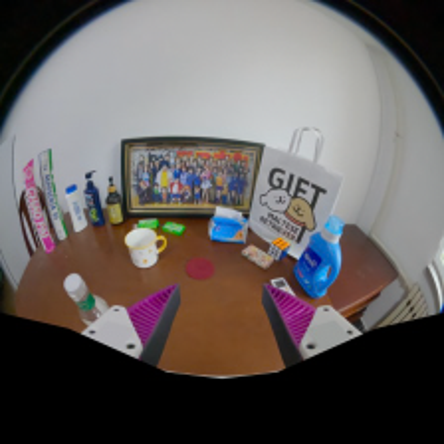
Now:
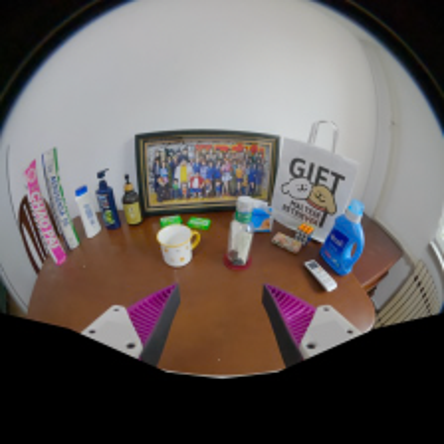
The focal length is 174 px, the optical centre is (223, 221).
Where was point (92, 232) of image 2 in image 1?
[79, 227]
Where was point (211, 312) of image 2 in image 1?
hidden
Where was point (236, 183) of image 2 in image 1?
[216, 191]
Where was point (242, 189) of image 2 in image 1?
[222, 197]
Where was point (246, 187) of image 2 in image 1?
[226, 195]
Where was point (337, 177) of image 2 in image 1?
[318, 190]
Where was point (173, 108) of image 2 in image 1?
[159, 114]
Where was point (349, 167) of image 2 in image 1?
[332, 179]
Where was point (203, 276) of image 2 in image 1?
[162, 280]
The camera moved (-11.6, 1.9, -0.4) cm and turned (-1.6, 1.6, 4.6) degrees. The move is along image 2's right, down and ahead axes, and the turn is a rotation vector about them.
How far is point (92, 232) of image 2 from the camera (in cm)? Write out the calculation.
In image 1: (79, 227)
Lens distortion: too large to triangulate
Depth by eye ~ 53.4 cm
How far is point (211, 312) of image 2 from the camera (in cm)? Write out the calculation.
In image 1: hidden, so can't triangulate
Depth by eye ~ 36.6 cm
